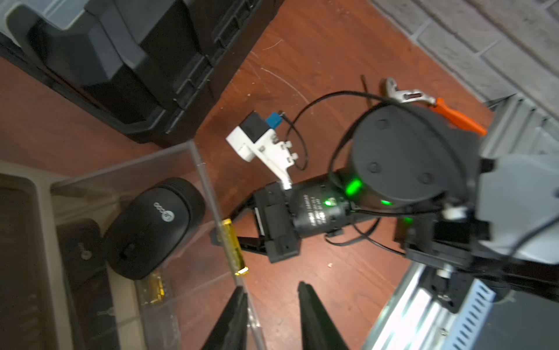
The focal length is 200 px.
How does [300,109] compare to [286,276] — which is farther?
[300,109]

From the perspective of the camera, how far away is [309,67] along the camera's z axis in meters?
0.364

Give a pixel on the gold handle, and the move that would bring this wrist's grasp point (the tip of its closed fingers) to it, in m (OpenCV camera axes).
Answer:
[233, 245], offset (-0.036, 0.002, 0.073)

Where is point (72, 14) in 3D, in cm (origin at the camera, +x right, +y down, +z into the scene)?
(-14.0, -10.8, 13.6)

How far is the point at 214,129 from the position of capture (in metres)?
0.322

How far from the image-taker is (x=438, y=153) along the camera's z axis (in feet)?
0.368

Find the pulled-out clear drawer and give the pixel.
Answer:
(208, 194)

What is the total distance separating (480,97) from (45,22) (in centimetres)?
69.7

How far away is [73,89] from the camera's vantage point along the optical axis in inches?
6.75

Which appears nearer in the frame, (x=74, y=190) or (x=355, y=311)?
(x=74, y=190)

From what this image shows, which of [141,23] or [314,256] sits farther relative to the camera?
[314,256]

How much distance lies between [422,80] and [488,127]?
0.537 ft

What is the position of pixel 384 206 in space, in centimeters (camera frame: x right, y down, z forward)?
(7.3, 1.6, 13.0)

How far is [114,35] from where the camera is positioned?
0.143 meters

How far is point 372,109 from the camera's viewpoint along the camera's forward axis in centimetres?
13.0

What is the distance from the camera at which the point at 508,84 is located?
40.0 cm

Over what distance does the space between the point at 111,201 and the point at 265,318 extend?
24.5 centimetres

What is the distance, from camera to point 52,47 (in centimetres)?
13.6

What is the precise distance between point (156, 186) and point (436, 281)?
0.427 metres
